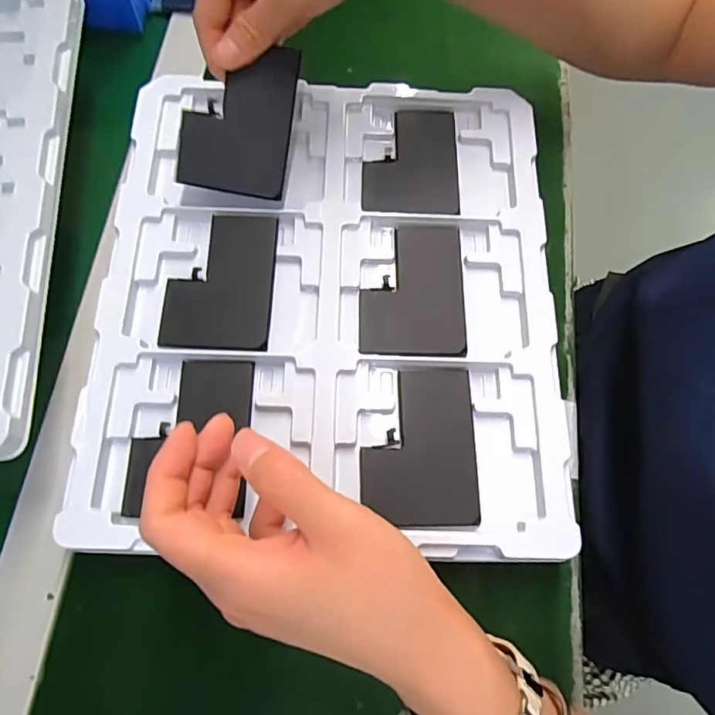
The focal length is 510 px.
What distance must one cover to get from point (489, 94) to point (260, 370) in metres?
0.258

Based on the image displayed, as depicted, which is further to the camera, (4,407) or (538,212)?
(538,212)

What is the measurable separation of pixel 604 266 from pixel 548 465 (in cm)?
37.2

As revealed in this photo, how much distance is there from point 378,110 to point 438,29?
0.359 feet

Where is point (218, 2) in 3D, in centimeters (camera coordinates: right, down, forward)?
(-7.8, -19.9, 28.4)

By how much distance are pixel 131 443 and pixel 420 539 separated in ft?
0.562

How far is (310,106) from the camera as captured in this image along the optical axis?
1.195ft

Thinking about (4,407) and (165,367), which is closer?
(4,407)

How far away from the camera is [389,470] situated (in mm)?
290

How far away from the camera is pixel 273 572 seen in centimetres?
18.5

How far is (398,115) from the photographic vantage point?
1.227 ft

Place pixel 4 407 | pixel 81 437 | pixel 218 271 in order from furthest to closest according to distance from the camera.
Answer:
1. pixel 218 271
2. pixel 81 437
3. pixel 4 407

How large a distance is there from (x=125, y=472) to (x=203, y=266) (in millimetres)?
133

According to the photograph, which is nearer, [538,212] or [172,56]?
[538,212]

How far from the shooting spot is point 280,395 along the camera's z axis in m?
0.300

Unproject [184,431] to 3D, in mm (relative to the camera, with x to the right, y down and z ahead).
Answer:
(-74, 32, 218)

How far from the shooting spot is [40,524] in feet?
0.965

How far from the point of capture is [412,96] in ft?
1.207

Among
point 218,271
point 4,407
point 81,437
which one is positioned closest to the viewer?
point 4,407

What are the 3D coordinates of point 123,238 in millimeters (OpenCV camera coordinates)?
(-149, -76, 323)

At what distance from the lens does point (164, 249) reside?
32.6cm

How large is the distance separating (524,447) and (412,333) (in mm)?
95

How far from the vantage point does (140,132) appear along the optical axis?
34.9 centimetres
